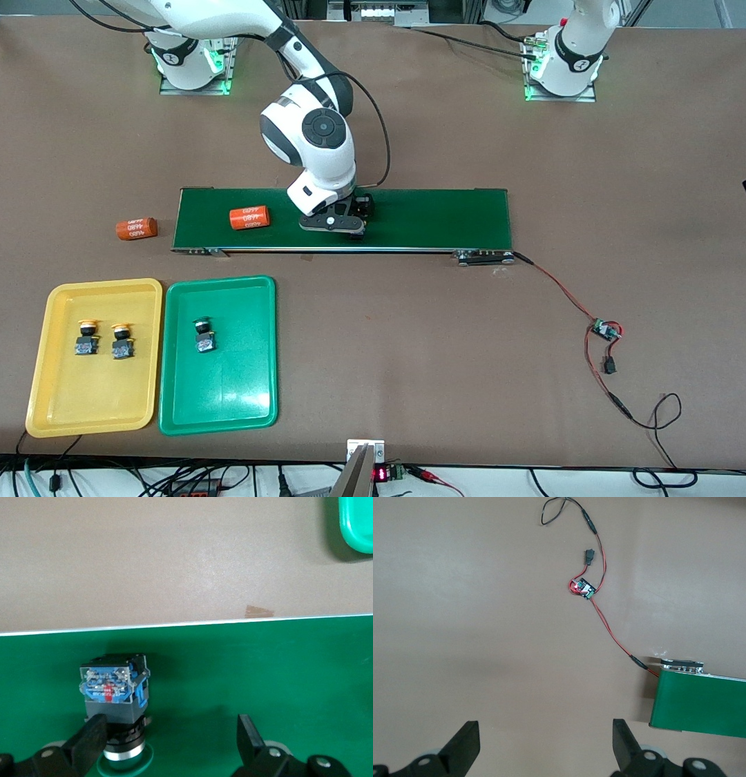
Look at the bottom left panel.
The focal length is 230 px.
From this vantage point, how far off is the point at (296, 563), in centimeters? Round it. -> ~23cm
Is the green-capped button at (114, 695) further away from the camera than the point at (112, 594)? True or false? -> false
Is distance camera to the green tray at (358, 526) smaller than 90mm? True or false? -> false
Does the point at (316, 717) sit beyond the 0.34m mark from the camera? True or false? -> false
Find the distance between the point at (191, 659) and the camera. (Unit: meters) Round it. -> ~0.17m
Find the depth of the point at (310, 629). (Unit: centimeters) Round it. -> ~16cm
